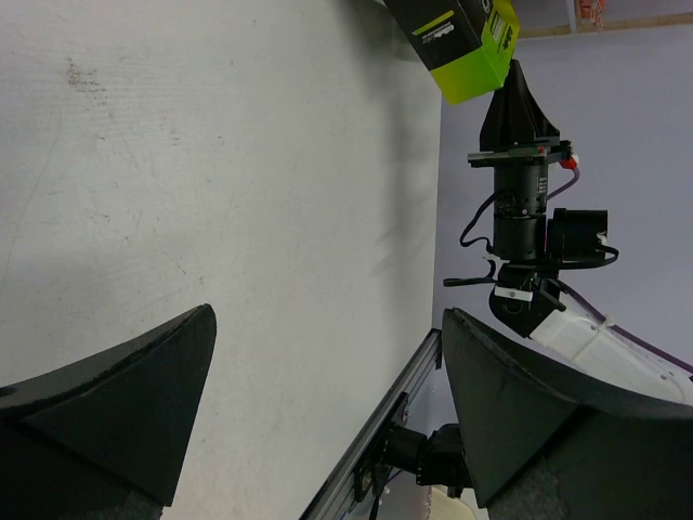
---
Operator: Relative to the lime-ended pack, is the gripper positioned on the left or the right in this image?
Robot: Left
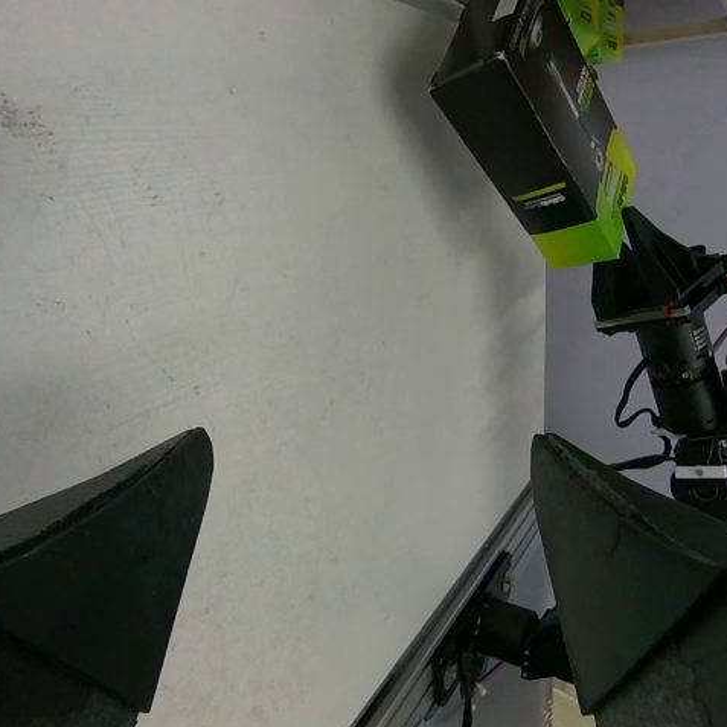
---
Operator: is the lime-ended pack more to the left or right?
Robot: Right
